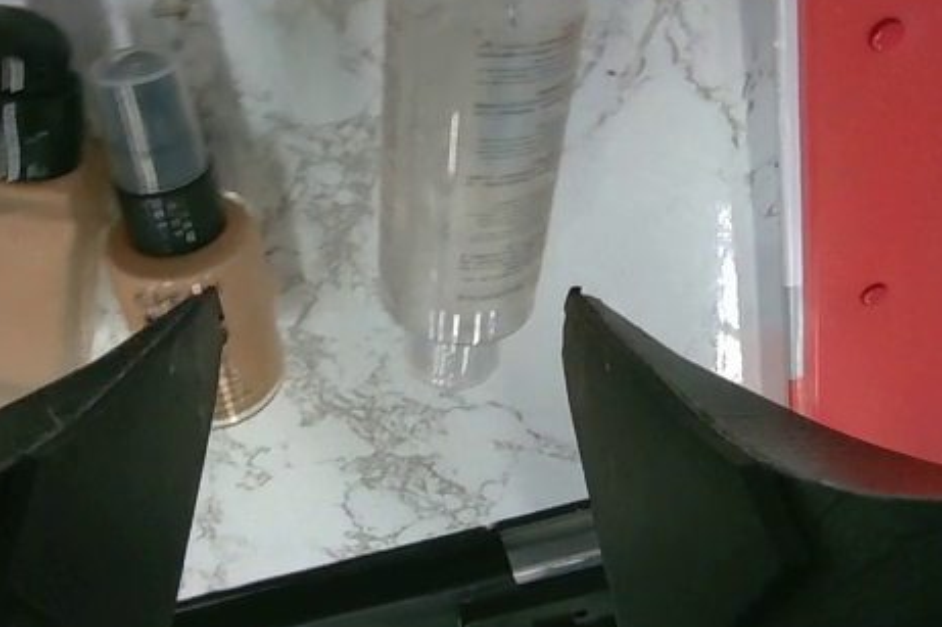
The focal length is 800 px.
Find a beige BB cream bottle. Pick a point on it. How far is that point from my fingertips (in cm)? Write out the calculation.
Where the fingertips would meet: at (390, 313), depth: about 14.9 cm
Beige BB cream bottle: at (184, 239), depth: about 17.8 cm
Forward = object depth - fingertip depth = 17.8 - 14.9 = 2.9 cm
Right of the fingertips: about -4.6 cm
Down from the fingertips: about -1.2 cm
Total distance = sqrt(forward^2 + right^2 + down^2) = sqrt(2.9^2 + (-4.6)^2 + (-1.2)^2) = 5.6 cm
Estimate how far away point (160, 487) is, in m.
0.111
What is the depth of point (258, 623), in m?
0.329
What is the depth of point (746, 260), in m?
0.243
